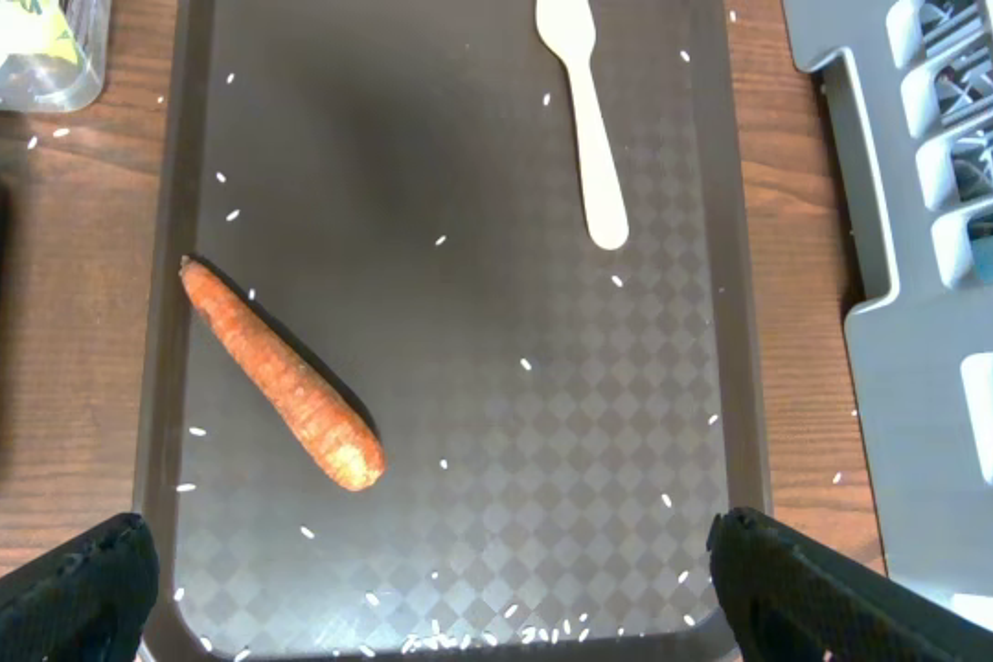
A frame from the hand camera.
Sideways and up-down adjustment to point the claw at the tray located at (374, 113)? Answer: left: 28mm / up: 38mm
Which direction and how far sideways to align the fingertips with the carrot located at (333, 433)? Answer: left: 39mm
Along the approach vector, what's the offset from the TCP to the carrot? Answer: ~134mm
how far forward along the tool axis is the tray located at (374, 113) relative to the finger tips Answer: ~256mm
